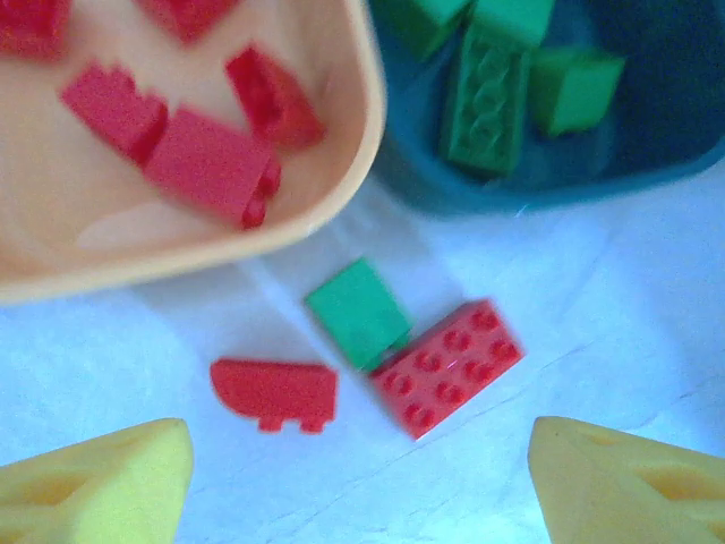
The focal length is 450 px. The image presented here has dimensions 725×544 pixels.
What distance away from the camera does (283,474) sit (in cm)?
19.1

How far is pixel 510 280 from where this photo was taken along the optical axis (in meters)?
0.223

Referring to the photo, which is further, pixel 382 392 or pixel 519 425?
pixel 519 425

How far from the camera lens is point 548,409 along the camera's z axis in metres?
0.219

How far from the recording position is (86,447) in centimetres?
7.6

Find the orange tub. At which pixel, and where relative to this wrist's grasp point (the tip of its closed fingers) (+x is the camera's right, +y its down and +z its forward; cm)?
(372,108), offset (0.4, -8.8, 5.0)

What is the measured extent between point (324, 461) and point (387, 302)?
7.6cm

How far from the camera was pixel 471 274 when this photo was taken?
0.718 feet

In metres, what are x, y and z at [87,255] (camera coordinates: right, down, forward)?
(-0.111, -0.007, 0.183)

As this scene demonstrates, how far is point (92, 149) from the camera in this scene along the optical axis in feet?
0.620

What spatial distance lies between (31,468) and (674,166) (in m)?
0.214

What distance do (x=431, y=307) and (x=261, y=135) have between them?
0.109 meters

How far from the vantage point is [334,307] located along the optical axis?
188 millimetres

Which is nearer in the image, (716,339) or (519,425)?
(519,425)

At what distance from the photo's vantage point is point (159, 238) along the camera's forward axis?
19.0cm

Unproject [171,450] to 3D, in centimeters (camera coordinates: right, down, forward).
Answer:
(-3.5, 3.4, 8.4)

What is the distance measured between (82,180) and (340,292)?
119 mm

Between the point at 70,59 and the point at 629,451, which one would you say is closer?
the point at 629,451
